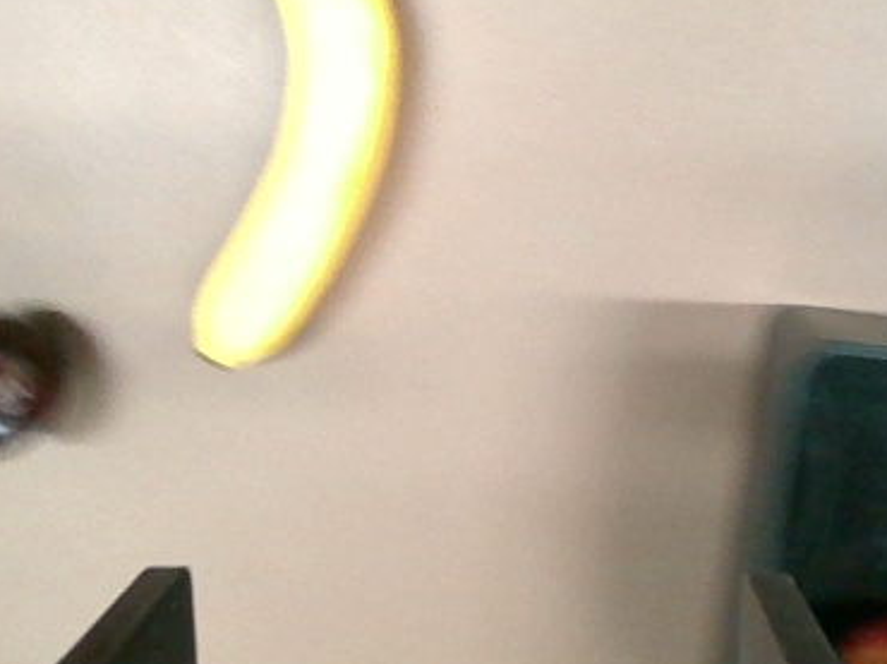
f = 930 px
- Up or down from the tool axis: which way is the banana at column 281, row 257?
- Up.
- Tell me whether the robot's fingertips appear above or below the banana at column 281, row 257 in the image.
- Below.
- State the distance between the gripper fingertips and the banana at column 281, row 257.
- About 0.220 meters.
